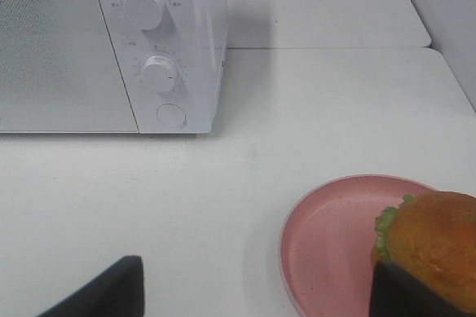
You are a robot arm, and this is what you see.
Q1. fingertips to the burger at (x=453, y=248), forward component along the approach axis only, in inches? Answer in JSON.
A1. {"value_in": 5.6}

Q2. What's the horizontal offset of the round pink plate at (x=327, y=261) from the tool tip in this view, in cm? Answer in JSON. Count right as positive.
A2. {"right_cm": 6.9}

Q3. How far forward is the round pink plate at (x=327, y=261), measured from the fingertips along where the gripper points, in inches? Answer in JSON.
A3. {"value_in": 9.4}

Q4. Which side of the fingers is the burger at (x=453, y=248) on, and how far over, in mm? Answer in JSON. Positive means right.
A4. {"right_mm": 135}

